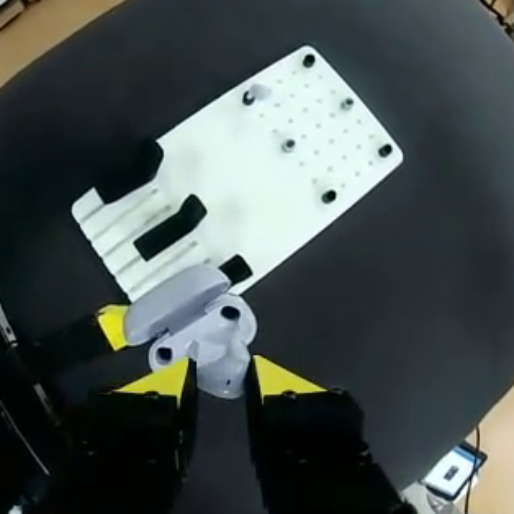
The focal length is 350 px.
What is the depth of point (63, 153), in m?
0.314
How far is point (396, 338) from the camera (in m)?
0.311
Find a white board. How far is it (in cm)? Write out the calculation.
Location: (280, 164)
Edges: (186, 119), (289, 255)
Size in pixels = sqrt((289 - 186)^2 + (255 - 119)^2) = 171 px
Physical size ≈ 15.8 cm
Distance = focal length * physical size / size in pixels = 350 * 15.8 / 171 = 32.3 cm
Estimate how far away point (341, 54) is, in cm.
33.1
